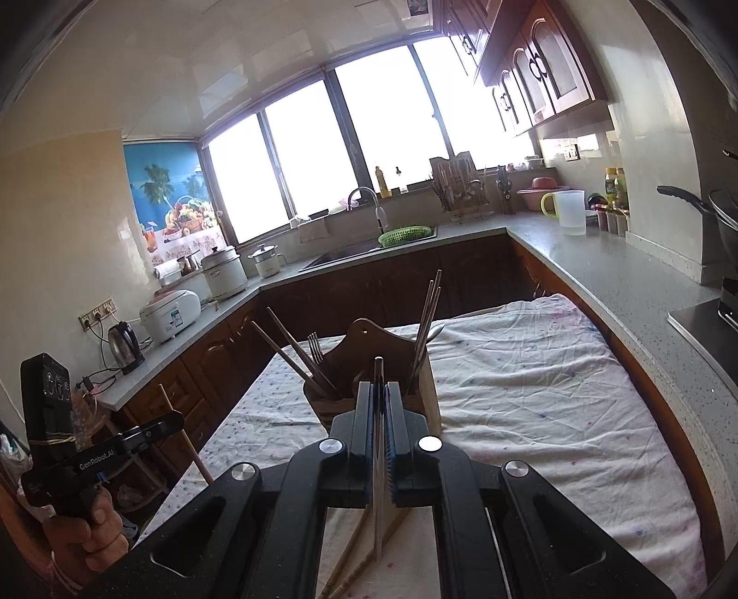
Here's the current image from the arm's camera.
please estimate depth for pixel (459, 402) 0.418 metres
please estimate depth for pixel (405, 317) 1.527 metres
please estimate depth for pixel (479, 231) 1.243 metres
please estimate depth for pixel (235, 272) 1.625 metres
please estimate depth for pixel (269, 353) 1.624 metres
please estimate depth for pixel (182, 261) 1.658 metres
